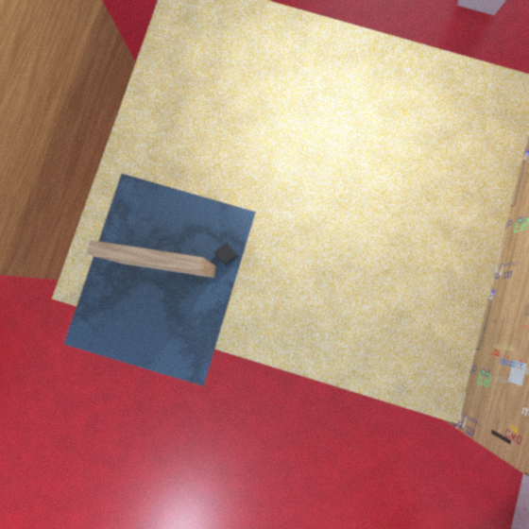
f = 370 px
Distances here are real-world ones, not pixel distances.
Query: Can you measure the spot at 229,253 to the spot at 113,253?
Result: 24.8 cm.
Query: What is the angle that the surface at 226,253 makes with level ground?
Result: 1°.
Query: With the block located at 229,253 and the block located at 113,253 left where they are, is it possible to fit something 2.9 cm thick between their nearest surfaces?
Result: No.
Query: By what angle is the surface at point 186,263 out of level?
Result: 0°.
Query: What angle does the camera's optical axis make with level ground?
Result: 85°.
